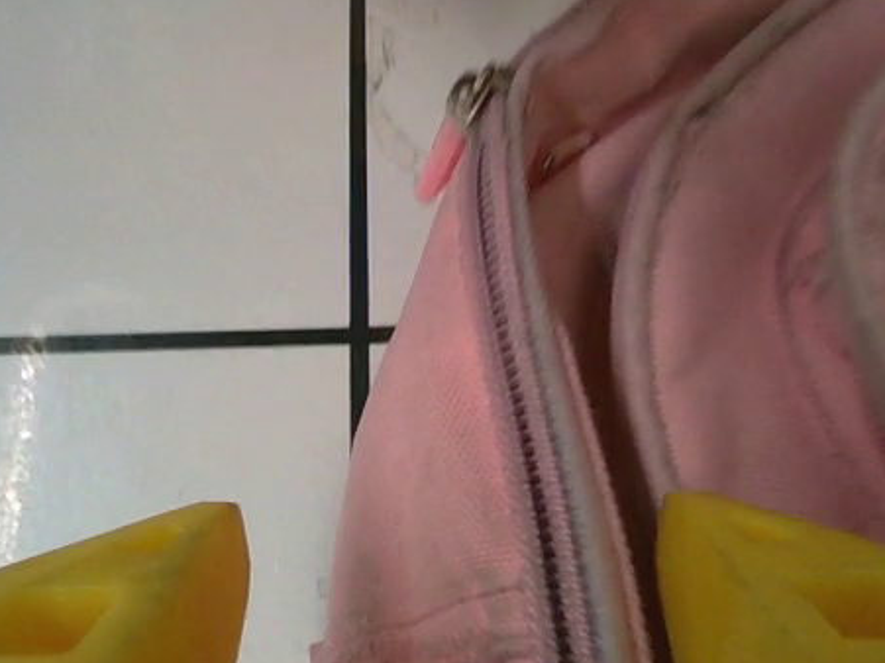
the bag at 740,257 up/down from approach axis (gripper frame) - Up by 2.1 centimetres.
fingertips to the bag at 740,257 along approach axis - 3.3 centimetres.
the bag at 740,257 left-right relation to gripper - Right.
